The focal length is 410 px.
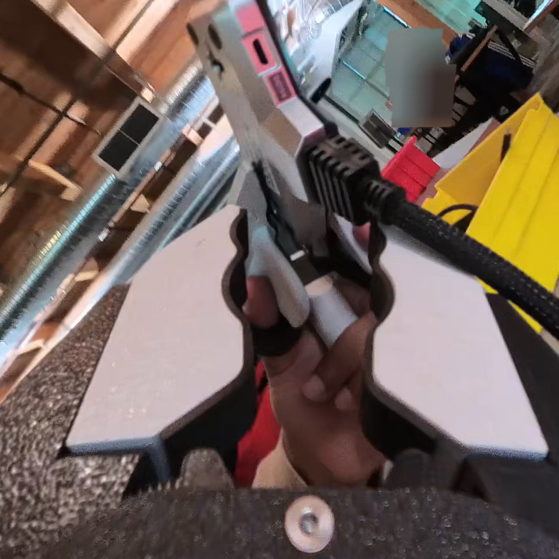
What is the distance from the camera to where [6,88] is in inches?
122.94

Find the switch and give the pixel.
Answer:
[262, 94]

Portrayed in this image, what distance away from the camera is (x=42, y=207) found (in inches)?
171.64

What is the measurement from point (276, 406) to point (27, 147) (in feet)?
14.218

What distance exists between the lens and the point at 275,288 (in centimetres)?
18.7

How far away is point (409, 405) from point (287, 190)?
0.102 meters

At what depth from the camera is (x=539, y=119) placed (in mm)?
405

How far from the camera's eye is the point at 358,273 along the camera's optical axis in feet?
0.659

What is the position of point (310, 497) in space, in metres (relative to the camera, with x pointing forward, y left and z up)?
(0.055, -0.004, -0.027)

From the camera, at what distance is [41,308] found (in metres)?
4.075

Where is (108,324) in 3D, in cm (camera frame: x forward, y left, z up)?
(8.6, 3.4, -0.8)

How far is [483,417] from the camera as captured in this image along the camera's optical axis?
66mm

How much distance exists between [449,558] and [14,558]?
5.2 centimetres

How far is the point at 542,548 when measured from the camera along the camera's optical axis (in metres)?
0.049

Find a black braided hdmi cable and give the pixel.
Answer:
[478, 273]

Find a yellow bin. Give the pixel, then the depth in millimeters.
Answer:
(530, 205), 371 millimeters
